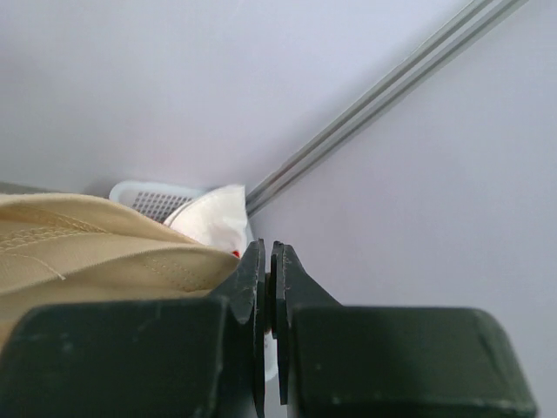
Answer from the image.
### Is the surface at column 534, row 64 or is the surface at column 157, row 134 the farther one from the camera?
A: the surface at column 157, row 134
B: the surface at column 534, row 64
A

### I'm wondering how far the surface at column 459, row 283 is from the surface at column 156, row 173.
A: 773mm
B: 493mm
C: 1210mm
D: 315mm
B

### What distance is the surface at column 156, row 173 from the camera at?
A: 199mm
B: 344mm
C: 593mm
C

### Please estimate how far the surface at column 157, row 134 lies from the surface at column 316, row 34.
A: 579mm
B: 2691mm
C: 1248mm
D: 269mm
D

### camera to the surface at column 316, row 34 distance pls
A: 287mm
B: 415mm
B

### I need to know if the surface at column 429, row 133 is closer than 900mm to the camera.
A: No
B: Yes
B

